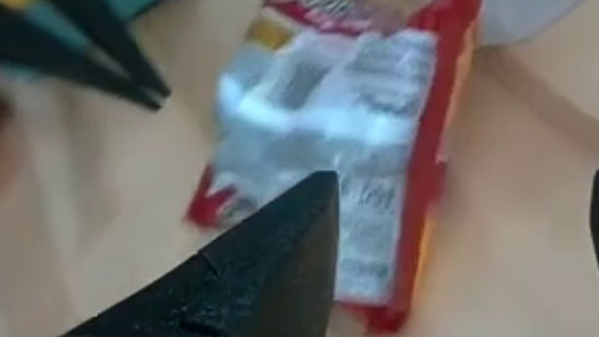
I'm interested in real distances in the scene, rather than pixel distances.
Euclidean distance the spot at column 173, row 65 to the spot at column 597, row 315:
26 centimeters
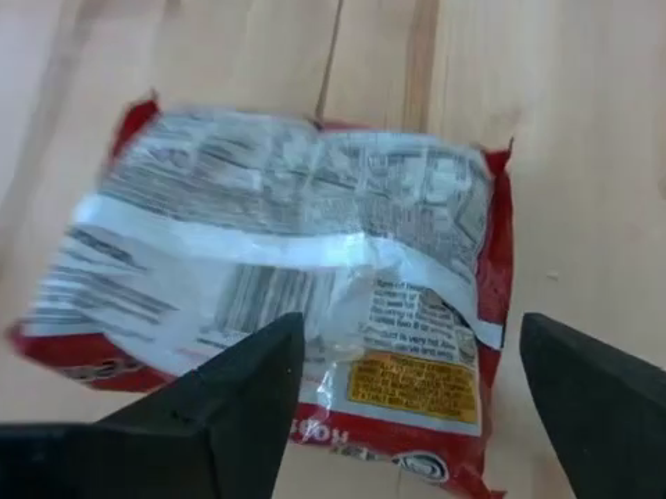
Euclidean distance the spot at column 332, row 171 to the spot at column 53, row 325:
8 centimeters
